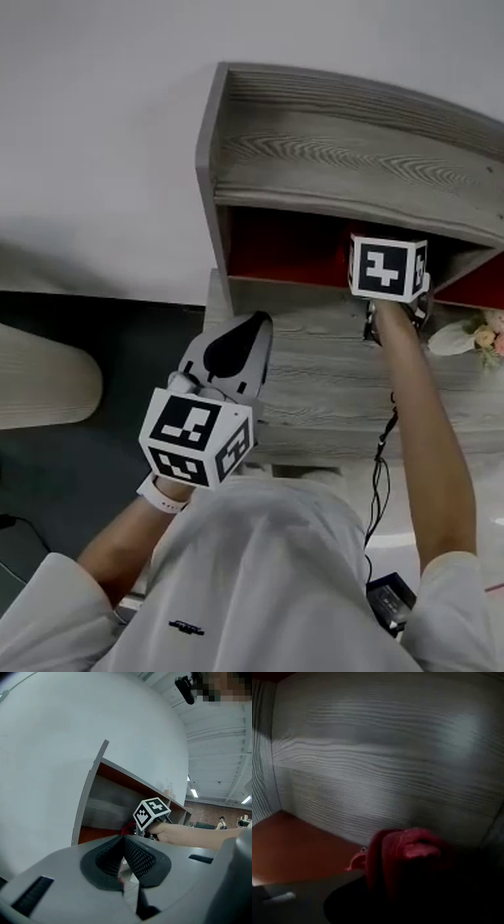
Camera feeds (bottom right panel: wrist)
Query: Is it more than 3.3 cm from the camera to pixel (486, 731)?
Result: yes
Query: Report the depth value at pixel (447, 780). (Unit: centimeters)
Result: Roughly 8.5 cm from the viewpoint.
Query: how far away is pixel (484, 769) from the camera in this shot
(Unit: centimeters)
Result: 6.9 cm from the camera.
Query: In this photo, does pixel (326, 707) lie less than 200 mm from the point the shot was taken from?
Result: yes
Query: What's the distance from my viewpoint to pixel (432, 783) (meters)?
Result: 0.091 m from the camera.
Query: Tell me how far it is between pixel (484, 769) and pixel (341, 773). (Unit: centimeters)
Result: 13.2 cm or so.
